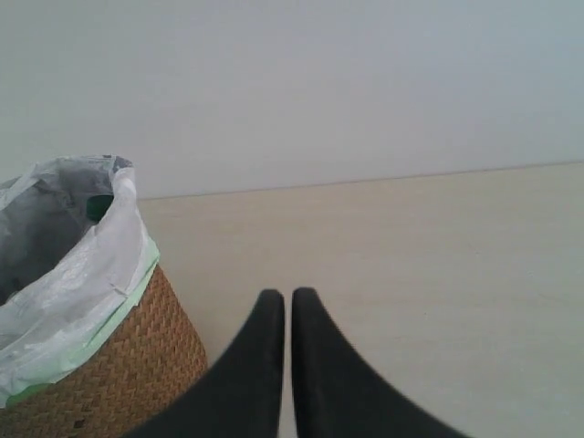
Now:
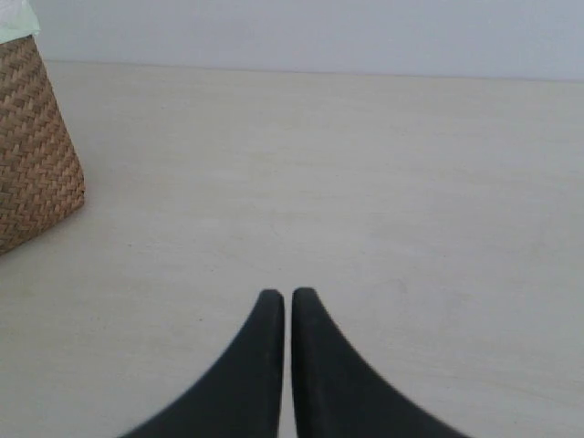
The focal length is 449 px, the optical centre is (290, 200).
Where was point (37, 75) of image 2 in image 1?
[164, 293]
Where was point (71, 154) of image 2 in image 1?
[194, 339]
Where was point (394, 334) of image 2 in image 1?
out of view
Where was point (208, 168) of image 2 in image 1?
hidden
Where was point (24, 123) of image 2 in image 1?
[161, 340]
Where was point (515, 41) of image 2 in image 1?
[572, 130]
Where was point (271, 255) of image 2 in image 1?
hidden
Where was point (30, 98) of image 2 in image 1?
[163, 317]
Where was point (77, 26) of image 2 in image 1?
[160, 173]
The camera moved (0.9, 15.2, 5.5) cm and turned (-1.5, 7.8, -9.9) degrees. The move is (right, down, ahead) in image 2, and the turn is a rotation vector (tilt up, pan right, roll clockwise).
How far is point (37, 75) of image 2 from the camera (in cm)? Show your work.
Same point in image 1: (164, 293)
Lens distortion: small
Without the rotation = (164, 293) rotated by (1.5, -7.8, 9.9) degrees = (82, 256)
Disparity in y = 256 - 75 = 181 px
Pixels from centre = 256 - 200 = 56 px
Depth = (focal length * move down - pixels from centre * move ahead) / disparity = (449 * 15.2 - 56 * 5.5) / 181 = (6824.8 - 308) / 181 = 6516.8 / 181 = 36.0 cm
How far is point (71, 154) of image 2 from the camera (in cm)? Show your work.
Same point in image 1: (194, 339)
Lens distortion: small
Without the rotation = (194, 339) rotated by (1.5, -7.8, 9.9) degrees = (106, 307)
Disparity in y = 307 - 154 = 153 px
Pixels from centre = 307 - 200 = 107 px
Depth = (focal length * move down - pixels from centre * move ahead) / disparity = (449 * 15.2 - 107 * 5.5) / 153 = (6824.8 - 588.5) / 153 = 6236.3 / 153 = 40.8 cm
